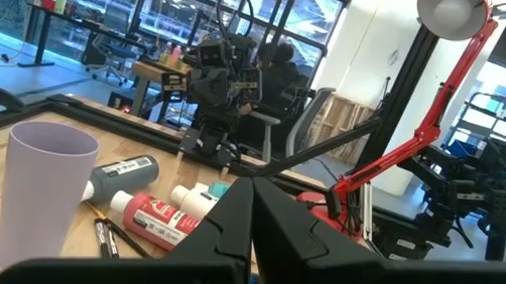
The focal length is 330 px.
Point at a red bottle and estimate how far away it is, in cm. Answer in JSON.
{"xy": [154, 219], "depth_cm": 39.8}
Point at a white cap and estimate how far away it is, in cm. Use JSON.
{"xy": [120, 200], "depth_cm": 41.7}
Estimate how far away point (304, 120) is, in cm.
199.7
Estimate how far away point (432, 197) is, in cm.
80.3
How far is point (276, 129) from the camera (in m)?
2.041
